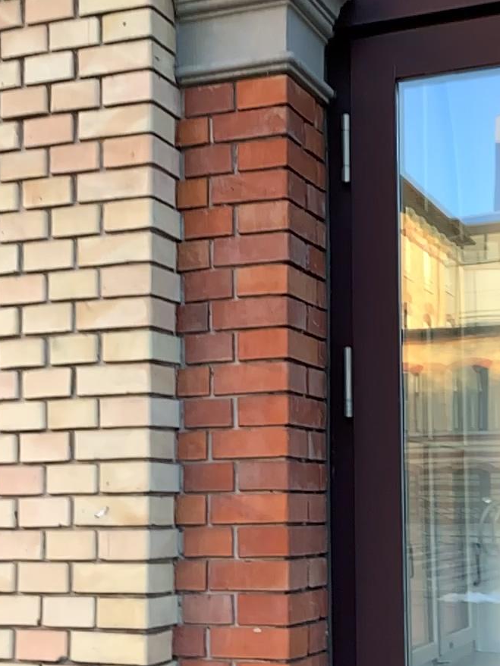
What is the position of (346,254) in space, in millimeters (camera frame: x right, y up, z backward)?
(216, 176, -2717)

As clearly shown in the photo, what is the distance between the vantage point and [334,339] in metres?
2.68

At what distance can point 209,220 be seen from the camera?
8.69ft

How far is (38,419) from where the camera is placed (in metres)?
2.62

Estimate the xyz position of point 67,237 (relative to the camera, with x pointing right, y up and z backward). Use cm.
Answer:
(-40, 21, -265)

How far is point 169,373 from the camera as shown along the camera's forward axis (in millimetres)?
2541

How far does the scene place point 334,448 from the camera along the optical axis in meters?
2.64

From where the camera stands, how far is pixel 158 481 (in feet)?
8.20

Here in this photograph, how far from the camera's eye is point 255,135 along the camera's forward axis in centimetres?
270

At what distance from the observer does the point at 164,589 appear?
2.48 metres

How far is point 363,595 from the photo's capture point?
2624 mm
